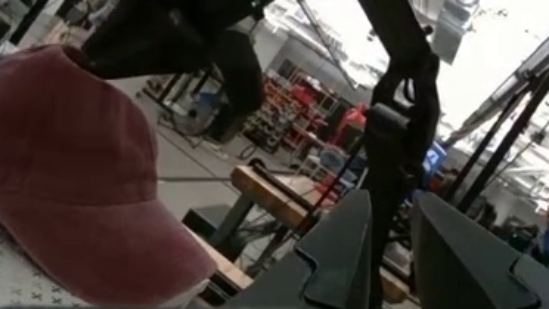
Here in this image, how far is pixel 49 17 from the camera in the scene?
4379 mm

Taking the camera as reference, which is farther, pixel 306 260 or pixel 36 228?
pixel 36 228

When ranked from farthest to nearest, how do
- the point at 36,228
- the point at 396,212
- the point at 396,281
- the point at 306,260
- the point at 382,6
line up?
1. the point at 396,281
2. the point at 396,212
3. the point at 382,6
4. the point at 36,228
5. the point at 306,260

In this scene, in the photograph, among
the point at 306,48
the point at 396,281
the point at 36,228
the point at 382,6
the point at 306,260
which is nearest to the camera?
the point at 306,260

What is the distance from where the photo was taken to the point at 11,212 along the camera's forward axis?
0.33 meters

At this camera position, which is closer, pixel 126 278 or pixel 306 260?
pixel 306 260

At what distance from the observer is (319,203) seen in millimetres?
1949

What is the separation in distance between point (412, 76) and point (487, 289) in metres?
0.50

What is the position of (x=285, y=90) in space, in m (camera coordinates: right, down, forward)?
(0.134, -0.669, 5.052)

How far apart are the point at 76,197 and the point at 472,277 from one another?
0.32 metres

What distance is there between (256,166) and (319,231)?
6.053ft

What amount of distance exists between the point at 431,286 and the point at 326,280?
29 millimetres

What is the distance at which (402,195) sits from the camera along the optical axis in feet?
1.97

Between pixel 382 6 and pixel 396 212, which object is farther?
pixel 396 212

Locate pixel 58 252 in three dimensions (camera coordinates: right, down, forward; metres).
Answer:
(-0.134, 0.061, 0.327)

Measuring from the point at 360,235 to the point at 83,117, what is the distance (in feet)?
1.02

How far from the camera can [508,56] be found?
408.0 centimetres

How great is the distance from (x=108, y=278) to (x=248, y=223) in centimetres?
173.0

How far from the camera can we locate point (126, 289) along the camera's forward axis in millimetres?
335

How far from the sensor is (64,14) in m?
4.49

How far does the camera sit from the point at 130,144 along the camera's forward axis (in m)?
0.38

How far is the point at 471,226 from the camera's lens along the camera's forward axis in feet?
0.27

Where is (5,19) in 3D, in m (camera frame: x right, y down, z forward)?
(-1.681, -0.855, 3.260)
